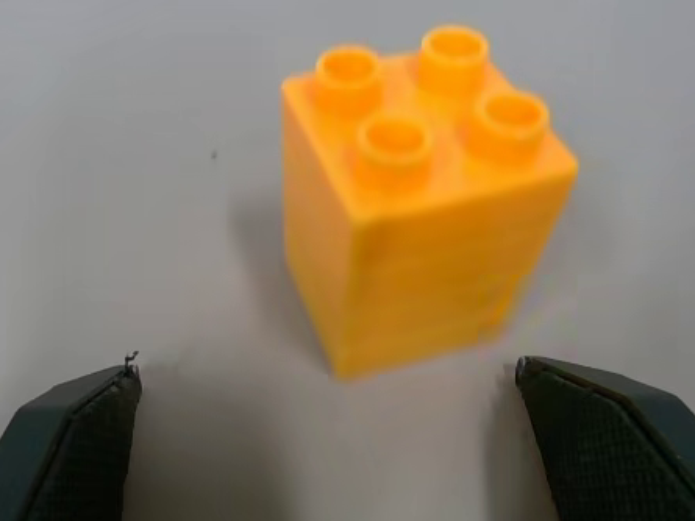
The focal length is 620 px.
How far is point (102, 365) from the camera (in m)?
0.104
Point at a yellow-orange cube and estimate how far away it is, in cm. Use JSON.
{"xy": [425, 195], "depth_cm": 7.5}
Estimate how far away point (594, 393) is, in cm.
7.7
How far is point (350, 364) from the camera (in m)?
0.098
